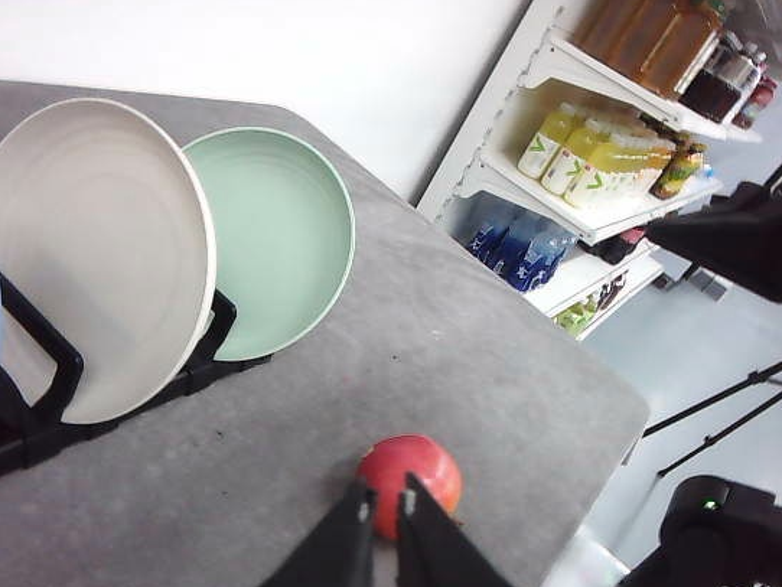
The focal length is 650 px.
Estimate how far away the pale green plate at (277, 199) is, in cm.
57.1
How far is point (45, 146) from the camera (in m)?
0.443
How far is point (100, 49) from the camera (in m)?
0.826
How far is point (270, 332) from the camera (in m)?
0.545
